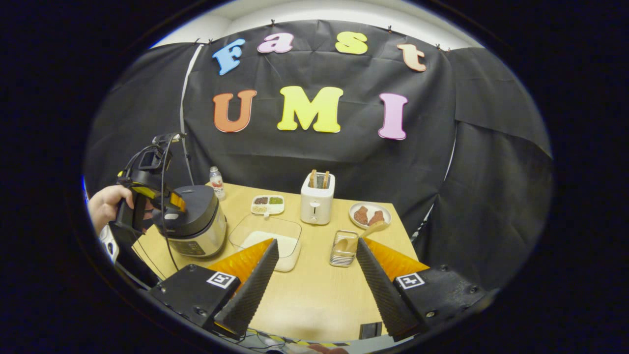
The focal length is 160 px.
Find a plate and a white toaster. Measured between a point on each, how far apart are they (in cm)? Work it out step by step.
Plate: at (372, 207), depth: about 75.5 cm
White toaster: at (317, 197), depth: about 58.3 cm
Difference across the image: about 28.8 cm
Depth difference = 75.5 - 58.3 = 17.2 cm
Straight-line distance = sqrt(difference across the image^2 + depth difference^2) = sqrt(28.8^2 + 17.2^2) = 33.5 cm
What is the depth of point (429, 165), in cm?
79.3
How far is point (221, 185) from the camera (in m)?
0.706
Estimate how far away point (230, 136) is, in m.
0.856
